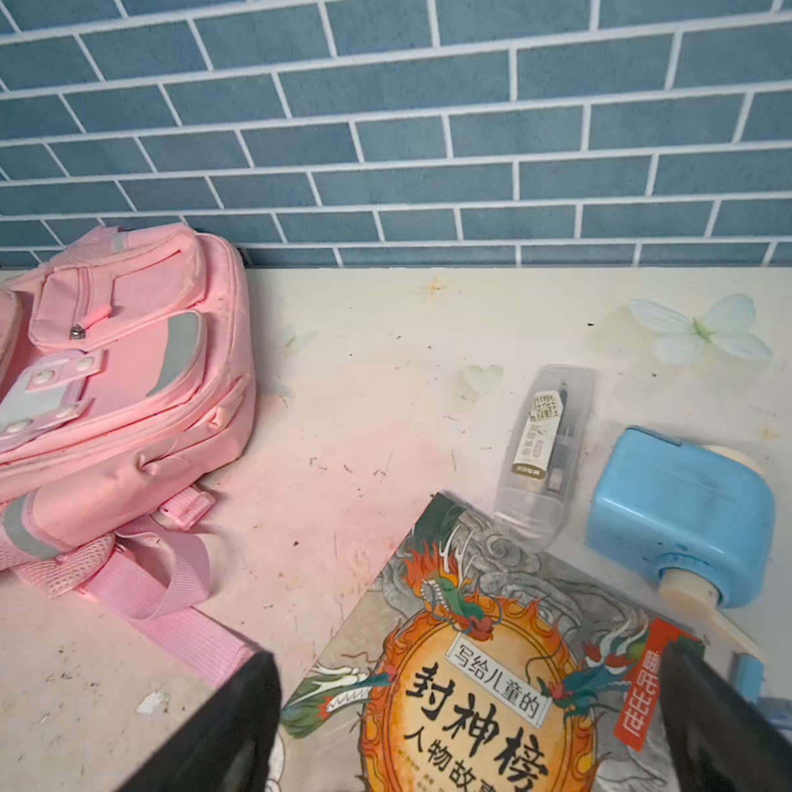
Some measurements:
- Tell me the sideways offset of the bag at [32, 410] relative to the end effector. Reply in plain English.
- Close to 32.8 centimeters left.
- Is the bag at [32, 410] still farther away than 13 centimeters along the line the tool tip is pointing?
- yes
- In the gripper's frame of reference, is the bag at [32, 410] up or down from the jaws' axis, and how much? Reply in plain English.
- Move the gripper 6.4 centimeters down.
